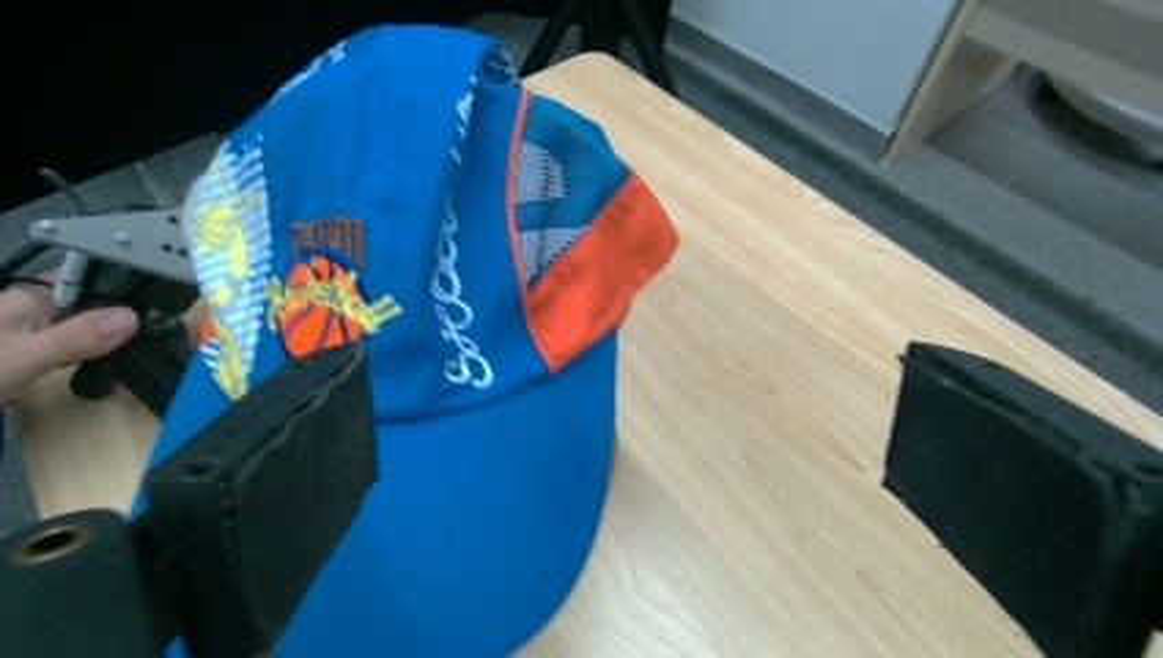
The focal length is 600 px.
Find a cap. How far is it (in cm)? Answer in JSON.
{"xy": [426, 220], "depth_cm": 16.3}
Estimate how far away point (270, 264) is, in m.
0.179
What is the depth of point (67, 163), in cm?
123.6
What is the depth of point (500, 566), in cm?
16.3
